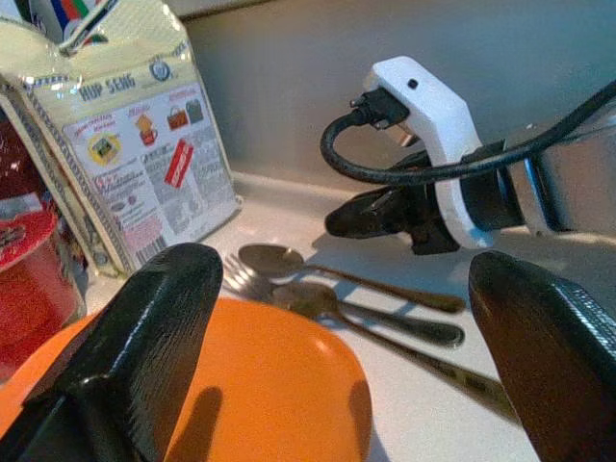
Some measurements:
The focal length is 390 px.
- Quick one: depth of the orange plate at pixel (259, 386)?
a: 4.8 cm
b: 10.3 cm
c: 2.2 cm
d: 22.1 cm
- d
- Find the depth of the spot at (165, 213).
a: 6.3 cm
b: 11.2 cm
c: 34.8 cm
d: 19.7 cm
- c
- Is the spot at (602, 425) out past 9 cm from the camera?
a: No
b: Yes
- a
